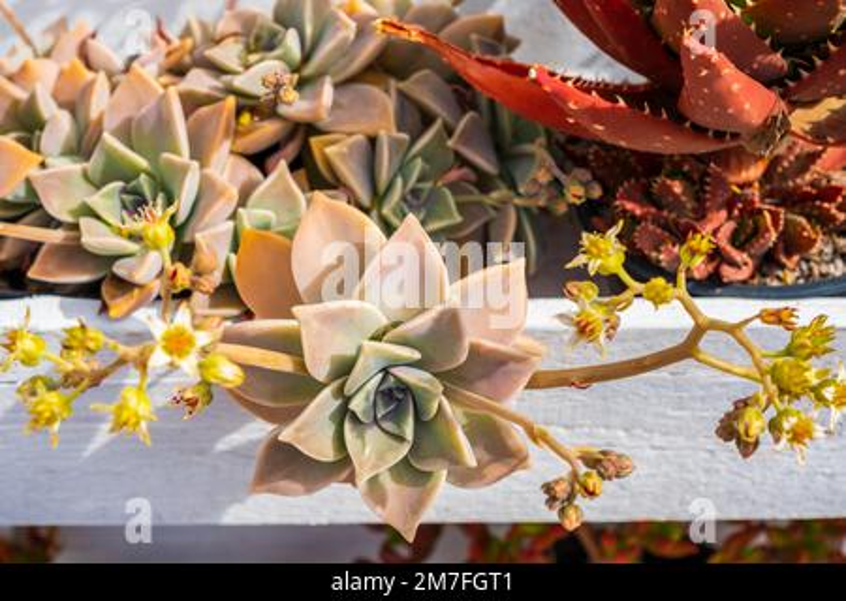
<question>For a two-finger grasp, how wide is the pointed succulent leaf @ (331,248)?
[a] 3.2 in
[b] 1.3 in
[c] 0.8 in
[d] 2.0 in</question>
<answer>[b] 1.3 in</answer>
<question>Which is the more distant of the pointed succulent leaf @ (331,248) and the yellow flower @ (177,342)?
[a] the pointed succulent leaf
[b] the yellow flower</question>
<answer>[a] the pointed succulent leaf</answer>
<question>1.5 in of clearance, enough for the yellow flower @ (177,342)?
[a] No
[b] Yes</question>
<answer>[b] Yes</answer>
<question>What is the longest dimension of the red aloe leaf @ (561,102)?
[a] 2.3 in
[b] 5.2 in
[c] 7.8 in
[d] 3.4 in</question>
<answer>[b] 5.2 in</answer>
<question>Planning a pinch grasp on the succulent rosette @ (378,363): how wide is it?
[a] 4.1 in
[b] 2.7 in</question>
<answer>[a] 4.1 in</answer>
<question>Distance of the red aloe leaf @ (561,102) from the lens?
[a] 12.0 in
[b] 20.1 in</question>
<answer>[b] 20.1 in</answer>
